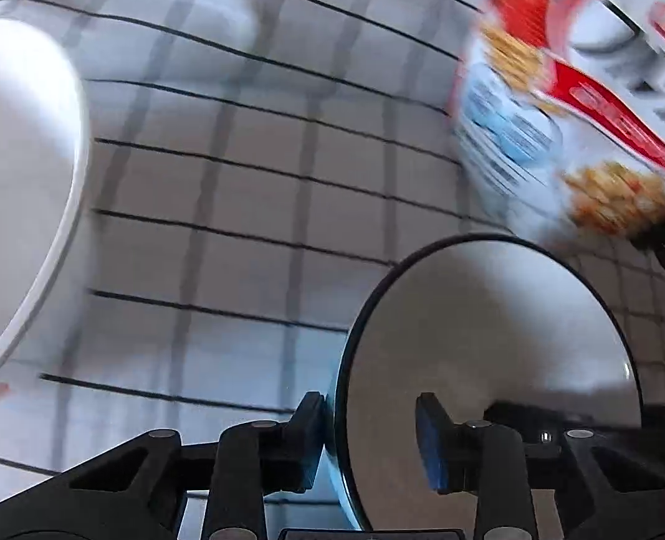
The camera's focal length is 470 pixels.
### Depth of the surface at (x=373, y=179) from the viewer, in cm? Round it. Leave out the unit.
26

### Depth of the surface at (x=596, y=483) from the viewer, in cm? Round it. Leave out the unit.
6

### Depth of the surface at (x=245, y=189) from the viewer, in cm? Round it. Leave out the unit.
23

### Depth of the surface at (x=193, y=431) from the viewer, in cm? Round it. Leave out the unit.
18

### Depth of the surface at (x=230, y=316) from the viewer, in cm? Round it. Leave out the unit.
20

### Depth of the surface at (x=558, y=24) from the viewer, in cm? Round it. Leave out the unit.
18

